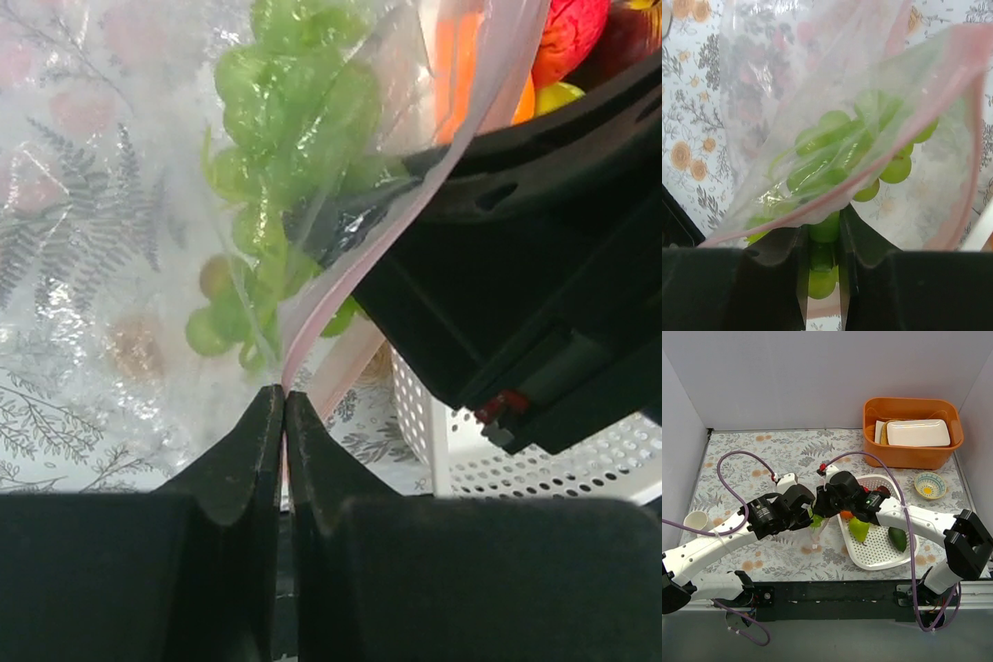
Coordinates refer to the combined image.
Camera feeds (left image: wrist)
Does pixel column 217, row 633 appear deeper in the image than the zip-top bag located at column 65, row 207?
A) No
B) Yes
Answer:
A
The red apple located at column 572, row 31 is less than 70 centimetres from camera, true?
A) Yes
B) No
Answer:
A
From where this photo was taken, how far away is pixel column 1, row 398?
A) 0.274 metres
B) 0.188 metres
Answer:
A
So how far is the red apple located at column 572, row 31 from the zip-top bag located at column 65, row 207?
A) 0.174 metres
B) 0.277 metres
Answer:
B
